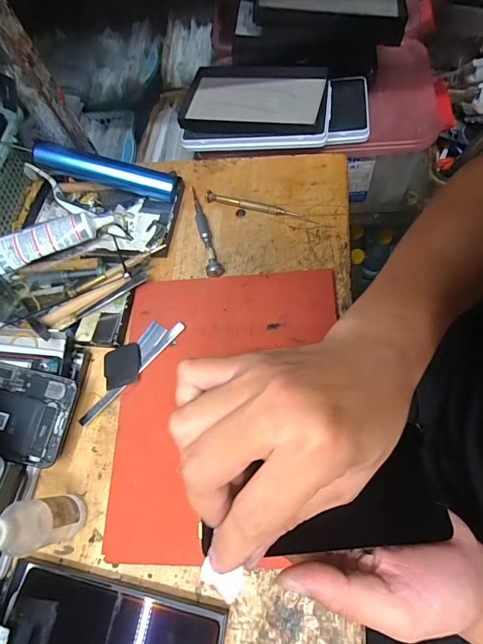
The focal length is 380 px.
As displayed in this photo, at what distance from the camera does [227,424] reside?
17.2 centimetres

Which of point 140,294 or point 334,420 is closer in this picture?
point 334,420

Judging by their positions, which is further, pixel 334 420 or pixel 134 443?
pixel 134 443

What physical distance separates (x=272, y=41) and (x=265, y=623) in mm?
583

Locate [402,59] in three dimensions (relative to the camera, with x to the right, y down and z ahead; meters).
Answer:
(0.210, -0.344, 0.495)

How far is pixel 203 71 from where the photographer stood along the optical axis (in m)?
0.496

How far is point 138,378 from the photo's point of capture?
14.02 inches

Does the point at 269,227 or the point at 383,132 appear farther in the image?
the point at 383,132

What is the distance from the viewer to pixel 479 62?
0.561 metres

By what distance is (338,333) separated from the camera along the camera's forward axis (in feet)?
0.773

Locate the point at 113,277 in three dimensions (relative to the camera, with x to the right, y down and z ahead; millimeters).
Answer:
(-130, -46, 386)

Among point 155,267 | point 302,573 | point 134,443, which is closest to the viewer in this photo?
point 302,573

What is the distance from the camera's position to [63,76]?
24.59 inches

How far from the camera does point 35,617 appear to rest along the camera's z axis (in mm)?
332

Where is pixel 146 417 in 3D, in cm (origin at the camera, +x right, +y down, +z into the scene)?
(-8.6, 8.7, 34.3)

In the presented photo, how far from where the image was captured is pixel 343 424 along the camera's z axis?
16.5 centimetres

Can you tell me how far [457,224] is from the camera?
0.281 m

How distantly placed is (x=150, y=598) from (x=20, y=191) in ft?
1.471

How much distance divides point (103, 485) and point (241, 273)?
23.6 centimetres

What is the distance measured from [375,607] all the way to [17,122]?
1.745ft

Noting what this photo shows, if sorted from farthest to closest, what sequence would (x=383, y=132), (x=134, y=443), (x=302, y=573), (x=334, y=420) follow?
(x=383, y=132) > (x=134, y=443) > (x=302, y=573) > (x=334, y=420)

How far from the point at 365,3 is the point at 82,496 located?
1.973 feet

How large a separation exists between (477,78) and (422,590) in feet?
2.271
